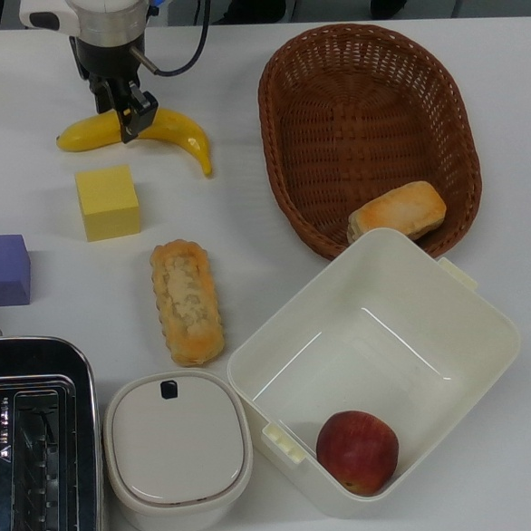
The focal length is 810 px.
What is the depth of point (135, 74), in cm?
89.7
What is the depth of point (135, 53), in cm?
87.0
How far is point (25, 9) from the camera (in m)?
0.82
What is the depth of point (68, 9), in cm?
80.4
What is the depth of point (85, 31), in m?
0.82
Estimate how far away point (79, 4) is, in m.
0.79
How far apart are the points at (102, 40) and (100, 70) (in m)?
0.05
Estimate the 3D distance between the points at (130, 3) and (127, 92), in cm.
12.8
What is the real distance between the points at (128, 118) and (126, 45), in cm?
10.9
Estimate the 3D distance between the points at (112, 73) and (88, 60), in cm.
3.0
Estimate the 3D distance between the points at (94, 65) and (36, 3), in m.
0.09
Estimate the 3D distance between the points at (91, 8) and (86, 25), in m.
0.03
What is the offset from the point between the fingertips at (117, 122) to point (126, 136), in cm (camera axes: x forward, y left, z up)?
-2.3, -1.3, -2.2
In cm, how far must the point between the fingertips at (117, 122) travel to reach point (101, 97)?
3.6
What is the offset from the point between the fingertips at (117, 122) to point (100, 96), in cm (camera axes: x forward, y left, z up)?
-1.8, 2.0, 2.8
